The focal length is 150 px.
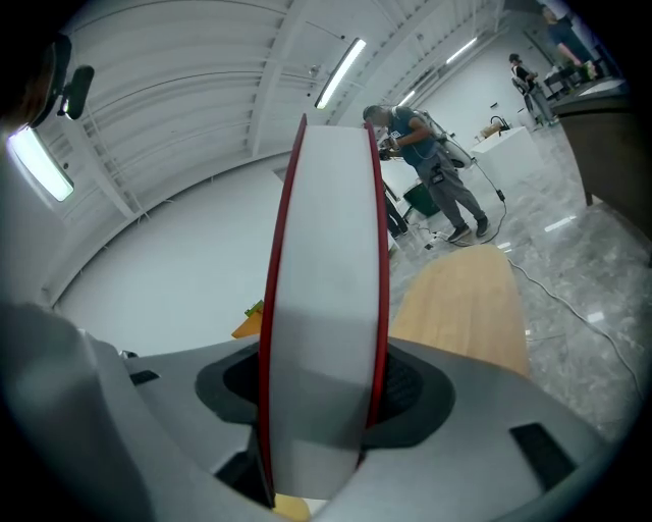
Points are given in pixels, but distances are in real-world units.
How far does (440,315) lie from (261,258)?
1.887m

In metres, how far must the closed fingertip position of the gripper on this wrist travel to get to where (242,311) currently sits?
1.851

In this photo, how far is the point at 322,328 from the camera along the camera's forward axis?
0.213ft

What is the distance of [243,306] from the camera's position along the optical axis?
1.610m

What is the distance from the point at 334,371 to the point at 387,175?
208.23 inches

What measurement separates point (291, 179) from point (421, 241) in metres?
2.588

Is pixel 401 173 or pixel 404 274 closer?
pixel 404 274

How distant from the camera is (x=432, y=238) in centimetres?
187.2

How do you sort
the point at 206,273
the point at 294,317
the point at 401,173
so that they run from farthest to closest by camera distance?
the point at 401,173 > the point at 206,273 > the point at 294,317

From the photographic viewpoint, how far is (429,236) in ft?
6.849

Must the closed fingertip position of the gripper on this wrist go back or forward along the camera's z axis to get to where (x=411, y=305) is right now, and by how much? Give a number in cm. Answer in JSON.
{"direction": "forward", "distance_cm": 54.4}

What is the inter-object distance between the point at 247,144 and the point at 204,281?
2.081m

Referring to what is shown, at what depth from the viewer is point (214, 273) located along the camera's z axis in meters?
1.558

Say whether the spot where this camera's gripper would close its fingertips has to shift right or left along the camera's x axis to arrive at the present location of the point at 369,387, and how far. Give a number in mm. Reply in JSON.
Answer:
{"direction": "right", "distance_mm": 28}

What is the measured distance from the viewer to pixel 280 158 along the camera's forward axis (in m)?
2.533

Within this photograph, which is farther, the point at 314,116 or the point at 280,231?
the point at 314,116

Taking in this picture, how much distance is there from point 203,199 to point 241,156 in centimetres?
88.1

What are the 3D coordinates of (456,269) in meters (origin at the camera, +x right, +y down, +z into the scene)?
(0.604, 0.058, 0.586)

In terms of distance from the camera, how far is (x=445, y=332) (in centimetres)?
40.9

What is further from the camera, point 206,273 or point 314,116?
point 314,116

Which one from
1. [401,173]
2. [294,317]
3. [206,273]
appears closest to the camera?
[294,317]

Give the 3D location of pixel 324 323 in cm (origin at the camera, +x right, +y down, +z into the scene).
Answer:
(-0.1, 3.0, 6.5)

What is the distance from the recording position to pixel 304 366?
0.201ft

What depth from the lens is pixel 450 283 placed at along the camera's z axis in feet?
1.831

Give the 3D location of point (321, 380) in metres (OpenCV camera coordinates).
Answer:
(-0.002, 0.058, 0.060)

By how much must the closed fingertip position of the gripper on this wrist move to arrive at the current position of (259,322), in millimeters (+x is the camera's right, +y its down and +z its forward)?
(-713, 649, 1393)

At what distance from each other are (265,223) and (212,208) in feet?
2.511
